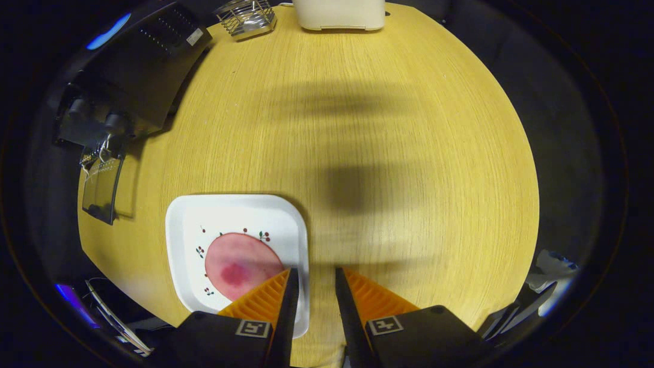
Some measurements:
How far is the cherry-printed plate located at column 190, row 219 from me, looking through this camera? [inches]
Around 6.6 inches.

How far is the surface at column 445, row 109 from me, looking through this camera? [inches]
Around 6.3 inches.

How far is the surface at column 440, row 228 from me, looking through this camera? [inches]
Around 5.7 inches.

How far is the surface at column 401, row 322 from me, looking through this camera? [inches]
Around 2.4 inches.

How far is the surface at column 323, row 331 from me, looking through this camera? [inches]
Around 5.6 inches.

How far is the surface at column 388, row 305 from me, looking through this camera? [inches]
Around 3.3 inches.

